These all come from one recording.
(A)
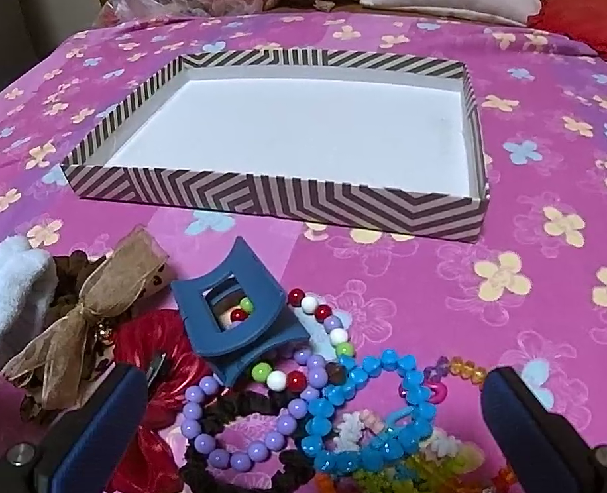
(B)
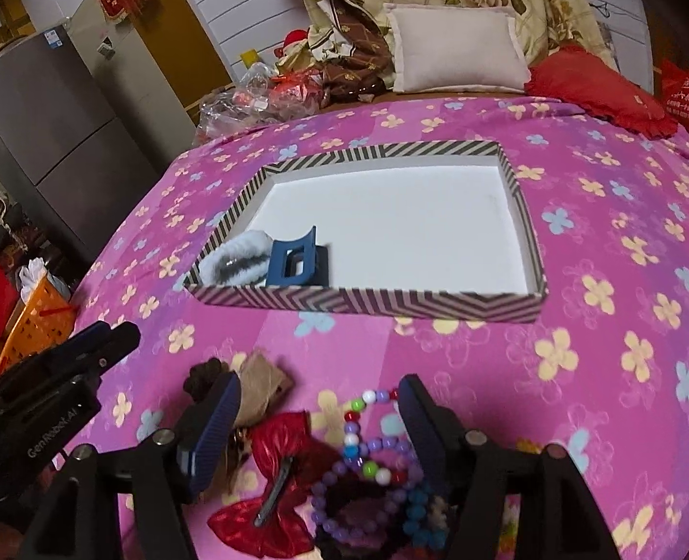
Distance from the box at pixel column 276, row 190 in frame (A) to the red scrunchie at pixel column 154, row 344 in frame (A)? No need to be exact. 5 inches
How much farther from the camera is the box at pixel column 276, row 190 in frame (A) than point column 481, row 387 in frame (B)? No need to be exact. 3 inches
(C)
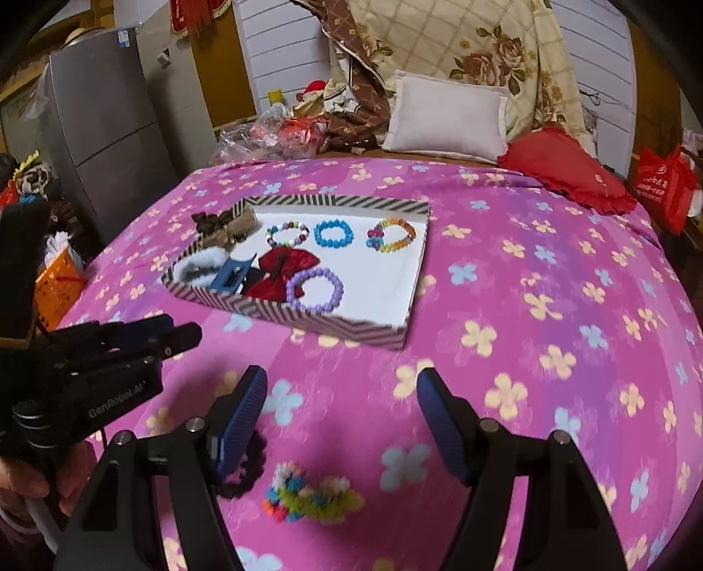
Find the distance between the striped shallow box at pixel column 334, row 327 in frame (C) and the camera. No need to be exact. 9 inches
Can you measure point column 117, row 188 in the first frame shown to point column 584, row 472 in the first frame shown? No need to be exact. 13 inches
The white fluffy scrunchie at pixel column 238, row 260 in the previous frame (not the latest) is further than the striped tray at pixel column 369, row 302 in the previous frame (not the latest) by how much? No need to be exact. 3 inches
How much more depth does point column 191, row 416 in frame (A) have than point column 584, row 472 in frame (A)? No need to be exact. 4 inches
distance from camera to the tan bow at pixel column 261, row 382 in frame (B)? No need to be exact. 7 inches
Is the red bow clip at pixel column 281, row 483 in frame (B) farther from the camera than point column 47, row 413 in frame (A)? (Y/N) N
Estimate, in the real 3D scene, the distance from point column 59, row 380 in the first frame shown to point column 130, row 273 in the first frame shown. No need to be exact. 3 inches
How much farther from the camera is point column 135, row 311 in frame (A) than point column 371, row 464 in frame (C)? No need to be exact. 2 inches
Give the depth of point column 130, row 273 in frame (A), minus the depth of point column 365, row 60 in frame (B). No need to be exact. -19 inches
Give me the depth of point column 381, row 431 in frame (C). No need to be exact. 7 inches
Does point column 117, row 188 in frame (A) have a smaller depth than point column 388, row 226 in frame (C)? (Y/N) Y
